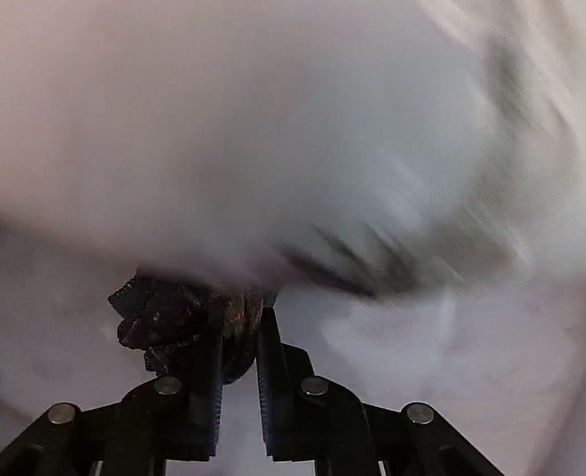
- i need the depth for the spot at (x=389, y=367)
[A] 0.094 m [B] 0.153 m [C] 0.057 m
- [B]
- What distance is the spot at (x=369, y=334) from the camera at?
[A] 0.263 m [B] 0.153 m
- [B]
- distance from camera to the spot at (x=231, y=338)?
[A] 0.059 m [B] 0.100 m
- [B]
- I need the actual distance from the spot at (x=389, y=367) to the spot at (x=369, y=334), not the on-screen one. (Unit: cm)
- 2.1 cm.
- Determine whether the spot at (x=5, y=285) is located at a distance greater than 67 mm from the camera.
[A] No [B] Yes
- [B]
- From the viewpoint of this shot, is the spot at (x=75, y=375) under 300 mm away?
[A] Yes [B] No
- [A]
